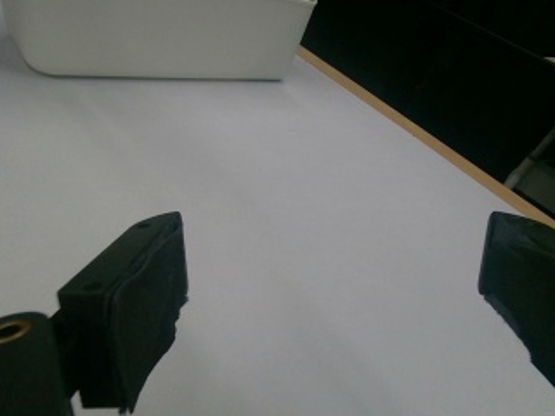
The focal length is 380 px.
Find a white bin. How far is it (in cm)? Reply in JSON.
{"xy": [92, 39], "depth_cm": 29.5}
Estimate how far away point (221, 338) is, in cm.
18.2
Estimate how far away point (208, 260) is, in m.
0.215
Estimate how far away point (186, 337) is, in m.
0.177
